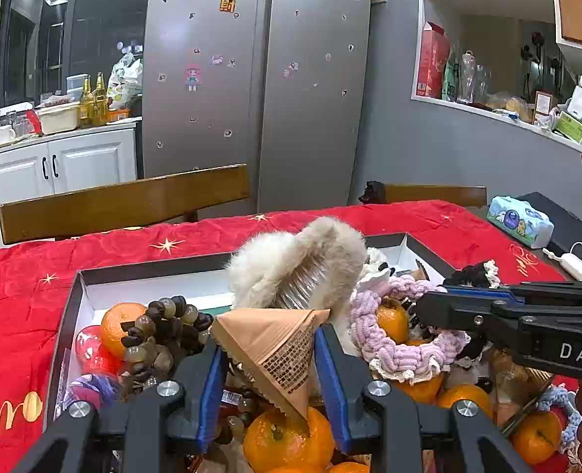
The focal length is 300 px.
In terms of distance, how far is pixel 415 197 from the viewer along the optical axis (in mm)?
686

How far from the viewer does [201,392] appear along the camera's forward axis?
0.248 feet

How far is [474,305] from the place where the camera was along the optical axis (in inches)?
5.13

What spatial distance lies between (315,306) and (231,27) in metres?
1.079

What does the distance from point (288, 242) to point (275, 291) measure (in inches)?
1.07

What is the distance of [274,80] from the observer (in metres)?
1.026

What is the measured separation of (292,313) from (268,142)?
1.095m

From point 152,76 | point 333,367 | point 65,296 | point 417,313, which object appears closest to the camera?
point 333,367

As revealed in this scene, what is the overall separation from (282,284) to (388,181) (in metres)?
1.202

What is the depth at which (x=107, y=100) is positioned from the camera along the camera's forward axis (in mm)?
1196

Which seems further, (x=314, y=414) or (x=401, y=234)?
(x=401, y=234)

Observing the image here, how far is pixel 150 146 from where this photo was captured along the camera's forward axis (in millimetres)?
950

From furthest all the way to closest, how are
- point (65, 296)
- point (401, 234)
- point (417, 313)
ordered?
point (401, 234) > point (65, 296) > point (417, 313)

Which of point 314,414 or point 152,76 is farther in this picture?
point 152,76

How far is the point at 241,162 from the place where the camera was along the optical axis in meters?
1.122

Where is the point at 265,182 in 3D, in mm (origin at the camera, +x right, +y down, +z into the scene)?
(-103, -219, 1202)

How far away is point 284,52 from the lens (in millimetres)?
987

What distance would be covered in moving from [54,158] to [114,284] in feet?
4.538

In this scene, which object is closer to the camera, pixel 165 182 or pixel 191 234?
pixel 191 234

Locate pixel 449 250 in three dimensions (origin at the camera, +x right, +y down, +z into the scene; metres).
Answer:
(0.214, 0.016, 0.367)

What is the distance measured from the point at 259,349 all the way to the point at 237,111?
1.069m

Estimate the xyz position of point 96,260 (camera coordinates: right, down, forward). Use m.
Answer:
(-0.203, 0.023, 0.269)

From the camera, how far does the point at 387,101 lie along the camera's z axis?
3.824 ft
